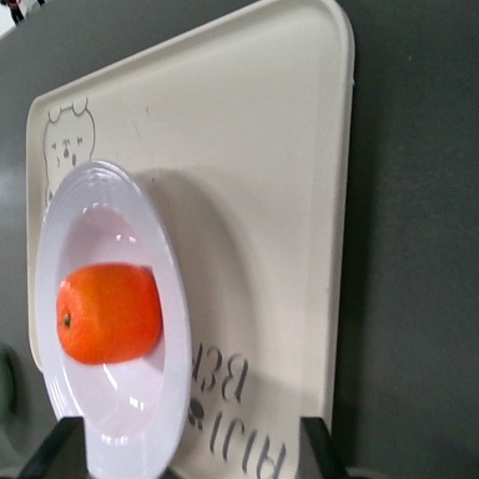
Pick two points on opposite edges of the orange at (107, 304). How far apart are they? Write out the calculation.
Physical size ≈ 6.4 cm
Edges: (104, 263), (113, 364)
Size in pixels = √((113 - 104)² + (364 - 263)²) = 101 px
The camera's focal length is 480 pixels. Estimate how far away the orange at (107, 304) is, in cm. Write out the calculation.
Depth = focal length × physical size / size in pixels = 480 × 6.4 / 101 = 30.4 cm
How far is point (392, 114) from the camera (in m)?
0.196
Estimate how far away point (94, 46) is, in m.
0.394
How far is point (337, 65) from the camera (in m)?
0.212
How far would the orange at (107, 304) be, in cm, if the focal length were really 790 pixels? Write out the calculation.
Depth = focal length × physical size / size in pixels = 790 × 6.4 / 101 = 50.1 cm
